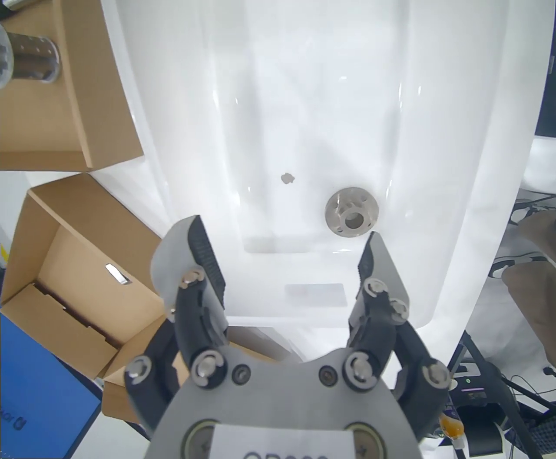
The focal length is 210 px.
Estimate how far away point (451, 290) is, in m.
0.255
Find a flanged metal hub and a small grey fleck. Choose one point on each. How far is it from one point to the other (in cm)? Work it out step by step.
Flanged metal hub: pixel (352, 212), depth ≈ 20.8 cm
Small grey fleck: pixel (287, 177), depth ≈ 21.4 cm
Difference in the image plane ≈ 7.5 cm
Depth difference = 21.4 − 20.8 = 0.6 cm
Total distance = √(difference in the image plane² + depth difference²) = √(7.5² + 0.6²) = 7.5 cm
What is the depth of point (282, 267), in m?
0.267
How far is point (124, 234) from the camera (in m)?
0.228
